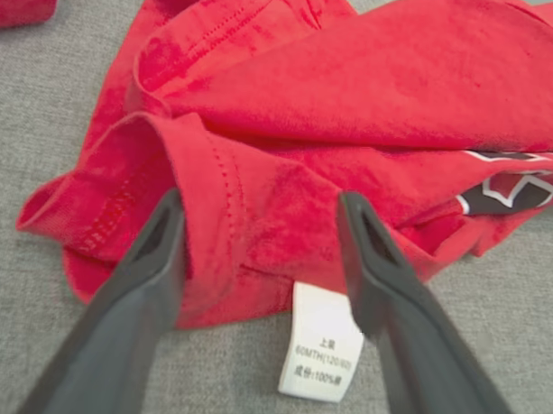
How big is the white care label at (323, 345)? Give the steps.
Physical span: about 3.1 cm
Edge pixels: (315, 400), (332, 291)
Apparent span = sqrt((332 - 315)^2 + (400 - 291)^2) = 110 px
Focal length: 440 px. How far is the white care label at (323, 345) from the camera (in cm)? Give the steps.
Distance from the camera = focal length * physical span / apparent span = 440 * 3.1 / 110 = 12.4 cm
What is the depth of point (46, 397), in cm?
6.0
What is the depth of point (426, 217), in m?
0.154
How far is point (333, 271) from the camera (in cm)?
12.9
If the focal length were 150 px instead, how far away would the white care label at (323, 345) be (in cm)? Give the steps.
Distance from the camera = focal length * physical span / apparent span = 150 * 3.1 / 110 = 4.2 cm
